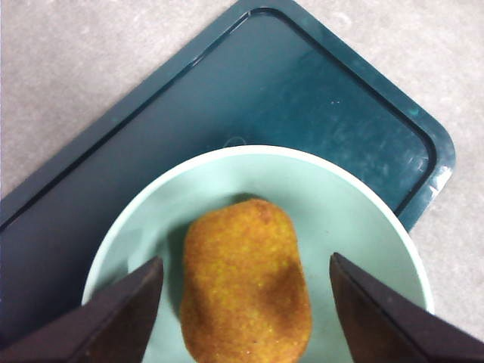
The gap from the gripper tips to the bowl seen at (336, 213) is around 0.051 m.
